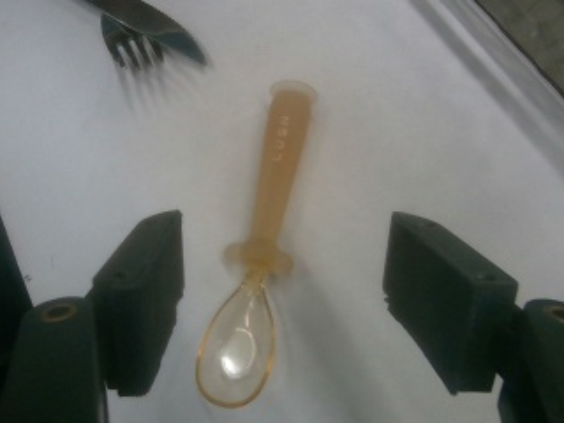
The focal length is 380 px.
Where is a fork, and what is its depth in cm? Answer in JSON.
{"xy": [127, 41], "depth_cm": 19.2}
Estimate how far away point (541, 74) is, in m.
0.172
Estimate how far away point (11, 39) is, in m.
0.200
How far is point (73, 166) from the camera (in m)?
0.176
